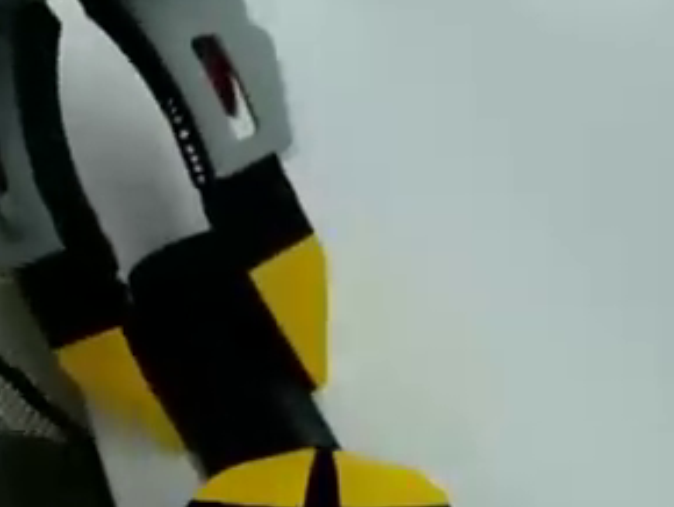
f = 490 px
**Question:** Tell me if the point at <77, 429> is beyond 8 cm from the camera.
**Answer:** yes

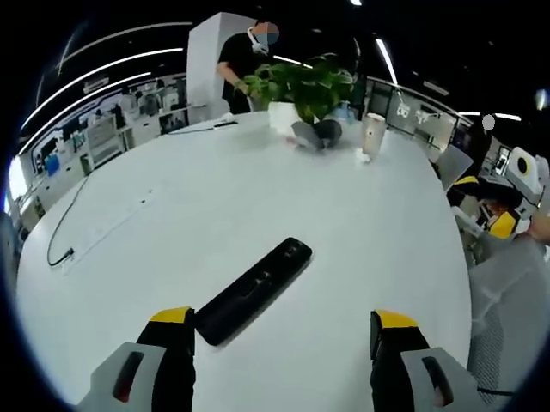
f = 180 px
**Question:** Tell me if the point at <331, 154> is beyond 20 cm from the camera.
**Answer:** yes

